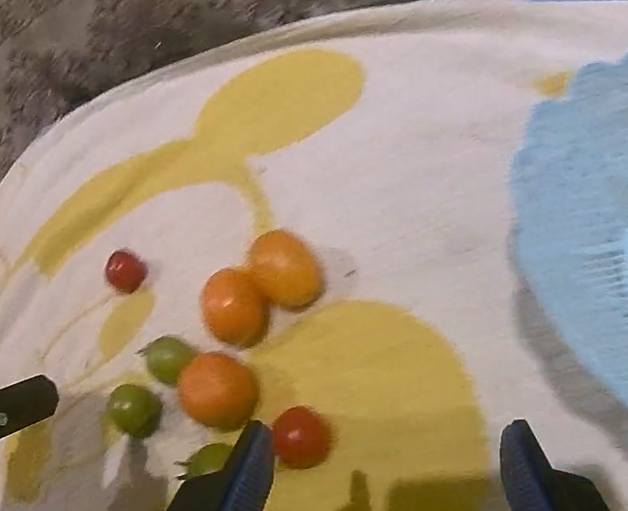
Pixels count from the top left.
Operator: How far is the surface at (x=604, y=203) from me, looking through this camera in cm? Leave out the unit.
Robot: 21.1
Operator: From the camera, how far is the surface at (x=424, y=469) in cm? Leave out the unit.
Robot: 19.3
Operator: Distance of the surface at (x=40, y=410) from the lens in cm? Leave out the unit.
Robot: 18.8
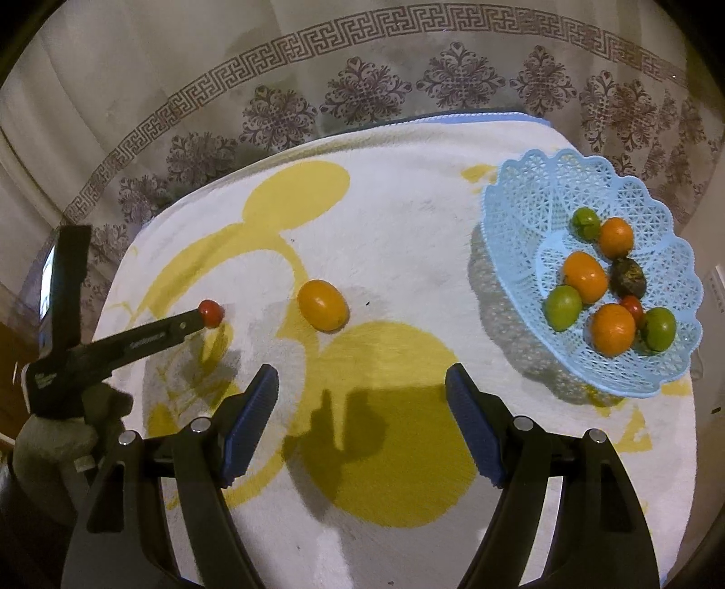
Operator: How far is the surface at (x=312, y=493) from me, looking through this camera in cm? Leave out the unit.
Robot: 16.6
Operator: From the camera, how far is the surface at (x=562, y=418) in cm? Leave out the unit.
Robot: 13.8
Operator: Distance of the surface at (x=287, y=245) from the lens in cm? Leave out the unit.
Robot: 28.4
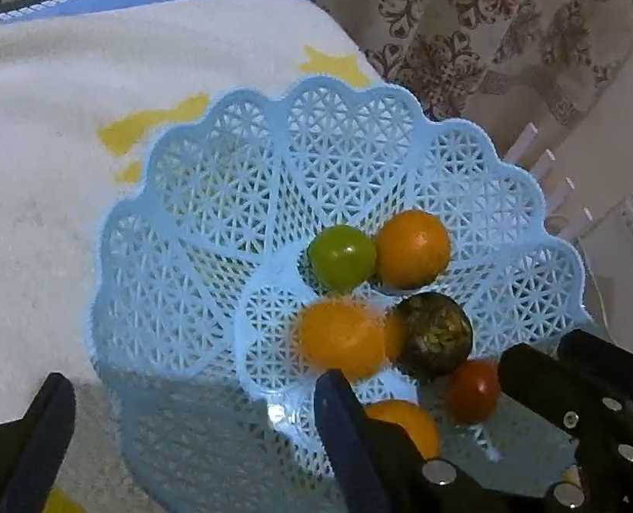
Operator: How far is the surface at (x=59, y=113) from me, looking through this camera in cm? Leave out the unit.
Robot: 22.8
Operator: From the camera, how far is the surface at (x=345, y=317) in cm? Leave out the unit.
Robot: 18.6
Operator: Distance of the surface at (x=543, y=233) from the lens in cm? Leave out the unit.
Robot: 21.8
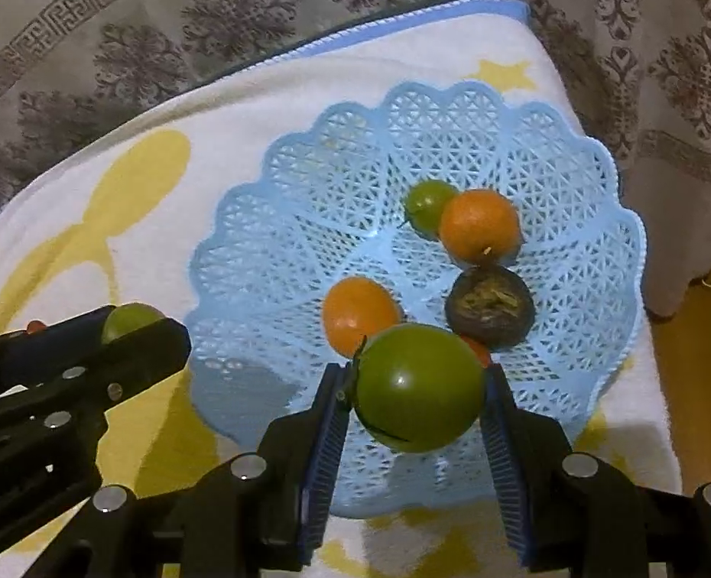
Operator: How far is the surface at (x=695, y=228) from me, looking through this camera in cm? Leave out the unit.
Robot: 54.6
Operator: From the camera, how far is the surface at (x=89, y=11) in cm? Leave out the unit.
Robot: 40.9
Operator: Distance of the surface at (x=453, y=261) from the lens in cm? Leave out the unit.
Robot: 23.3
